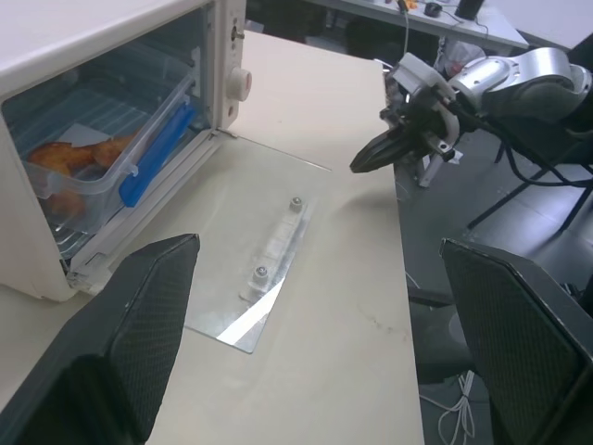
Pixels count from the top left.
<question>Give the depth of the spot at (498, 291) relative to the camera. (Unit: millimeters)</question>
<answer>76 millimeters</answer>
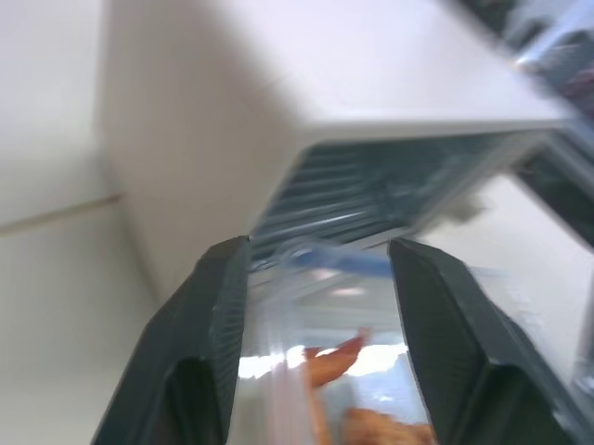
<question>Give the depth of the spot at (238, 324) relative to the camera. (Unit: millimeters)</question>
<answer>80 millimeters</answer>
